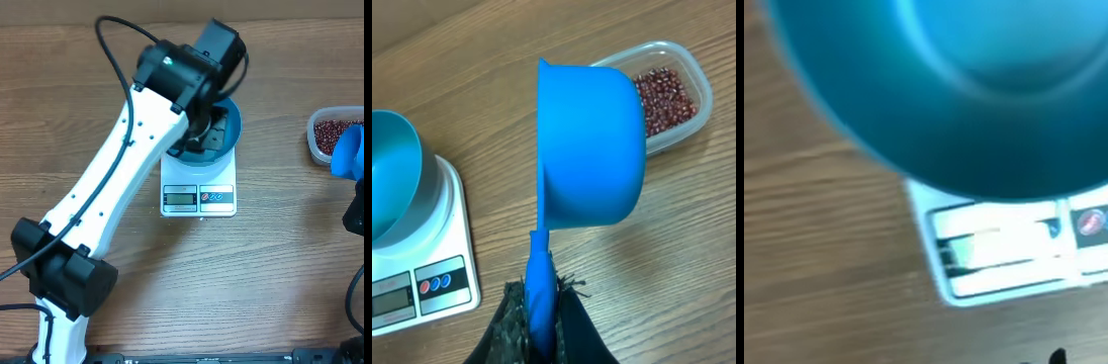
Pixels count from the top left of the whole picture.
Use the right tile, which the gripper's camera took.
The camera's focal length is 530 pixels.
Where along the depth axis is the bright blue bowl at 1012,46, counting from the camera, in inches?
The bright blue bowl at 1012,46 sits 9.6 in from the camera.
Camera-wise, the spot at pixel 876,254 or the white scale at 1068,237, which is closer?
Checking the spot at pixel 876,254 against the white scale at 1068,237, the one with less depth is the white scale at 1068,237.
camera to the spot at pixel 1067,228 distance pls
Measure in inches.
The spot at pixel 1067,228 lies at roughly 10.6 in from the camera.
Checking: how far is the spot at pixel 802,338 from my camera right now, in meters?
Relative to the camera, the spot at pixel 802,338 sits at a depth of 0.337 m.
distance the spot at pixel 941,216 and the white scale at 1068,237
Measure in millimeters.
The segment joining the spot at pixel 941,216 and the white scale at 1068,237 has a length of 68 mm.
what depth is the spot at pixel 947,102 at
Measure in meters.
The camera sees the spot at pixel 947,102 at a depth of 0.241 m.
